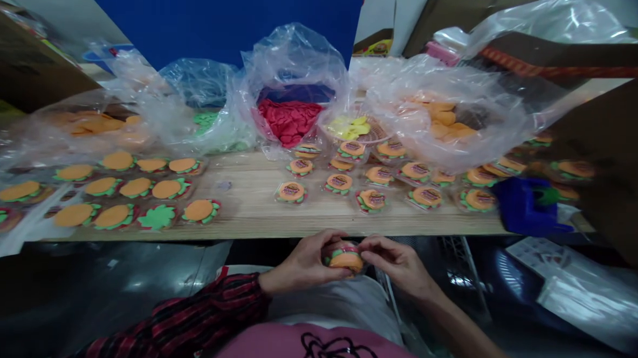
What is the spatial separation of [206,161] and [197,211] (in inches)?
7.45

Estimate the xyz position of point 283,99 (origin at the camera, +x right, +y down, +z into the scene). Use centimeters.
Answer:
(-12.2, -35.7, 55.2)

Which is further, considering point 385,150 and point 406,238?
point 406,238

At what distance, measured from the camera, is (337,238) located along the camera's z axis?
30.1cm

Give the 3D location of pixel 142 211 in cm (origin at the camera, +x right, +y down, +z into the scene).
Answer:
(-39.5, 9.7, 35.5)

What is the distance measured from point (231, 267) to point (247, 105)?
0.526 m

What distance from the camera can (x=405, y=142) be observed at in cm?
42.0

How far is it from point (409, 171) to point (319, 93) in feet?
1.337

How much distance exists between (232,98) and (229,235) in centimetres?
42.5

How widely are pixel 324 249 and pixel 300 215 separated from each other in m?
0.124

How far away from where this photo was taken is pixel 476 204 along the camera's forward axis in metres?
0.389

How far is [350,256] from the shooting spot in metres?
0.272

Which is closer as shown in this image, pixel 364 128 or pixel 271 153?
pixel 271 153

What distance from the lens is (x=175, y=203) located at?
35.8 centimetres

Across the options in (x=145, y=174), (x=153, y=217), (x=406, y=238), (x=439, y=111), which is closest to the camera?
(x=153, y=217)

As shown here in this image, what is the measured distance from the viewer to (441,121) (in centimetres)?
52.8

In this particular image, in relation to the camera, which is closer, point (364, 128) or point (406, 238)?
point (364, 128)

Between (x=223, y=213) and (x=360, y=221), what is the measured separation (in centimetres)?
31.3

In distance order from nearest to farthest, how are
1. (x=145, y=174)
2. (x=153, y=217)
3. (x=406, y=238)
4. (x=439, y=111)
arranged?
(x=153, y=217), (x=145, y=174), (x=439, y=111), (x=406, y=238)

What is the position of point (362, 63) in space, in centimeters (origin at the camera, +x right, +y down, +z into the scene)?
(20.0, -71.0, 76.6)

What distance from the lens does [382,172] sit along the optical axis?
41.2 cm

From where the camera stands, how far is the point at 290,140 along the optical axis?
0.491 metres

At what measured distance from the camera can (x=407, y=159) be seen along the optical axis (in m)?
0.440
